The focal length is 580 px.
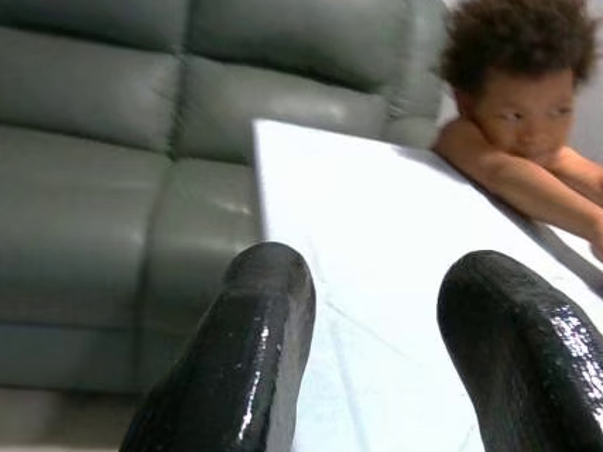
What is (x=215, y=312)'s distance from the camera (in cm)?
7.6

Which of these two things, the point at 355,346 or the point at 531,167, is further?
the point at 531,167

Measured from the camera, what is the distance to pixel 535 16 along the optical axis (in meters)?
0.642

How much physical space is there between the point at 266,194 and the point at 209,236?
45.1 cm

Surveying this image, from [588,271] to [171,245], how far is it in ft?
1.981

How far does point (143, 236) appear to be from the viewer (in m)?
0.899

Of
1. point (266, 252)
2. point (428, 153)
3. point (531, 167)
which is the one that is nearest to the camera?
point (266, 252)

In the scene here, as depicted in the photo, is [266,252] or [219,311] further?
[266,252]

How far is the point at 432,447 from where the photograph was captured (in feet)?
0.850

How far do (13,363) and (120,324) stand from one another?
20.4 centimetres

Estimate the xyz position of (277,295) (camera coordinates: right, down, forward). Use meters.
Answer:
(-0.003, 0.010, 0.079)

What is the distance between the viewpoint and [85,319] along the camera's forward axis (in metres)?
0.918

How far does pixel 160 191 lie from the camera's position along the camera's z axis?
1034mm

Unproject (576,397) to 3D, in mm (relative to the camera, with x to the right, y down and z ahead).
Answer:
(30, 19, 61)

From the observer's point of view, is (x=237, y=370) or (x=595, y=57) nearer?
(x=237, y=370)

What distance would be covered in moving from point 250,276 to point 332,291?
0.919ft

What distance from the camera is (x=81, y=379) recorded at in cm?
101.2

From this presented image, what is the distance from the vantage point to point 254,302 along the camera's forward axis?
7.6 cm

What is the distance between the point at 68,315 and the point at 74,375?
0.149 m

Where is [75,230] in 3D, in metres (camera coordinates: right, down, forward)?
(-0.335, 0.008, 0.882)

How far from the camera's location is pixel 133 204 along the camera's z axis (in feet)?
3.159

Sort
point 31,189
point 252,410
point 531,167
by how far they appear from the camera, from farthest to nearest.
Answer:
point 31,189 → point 531,167 → point 252,410

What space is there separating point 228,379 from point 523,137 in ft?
2.277
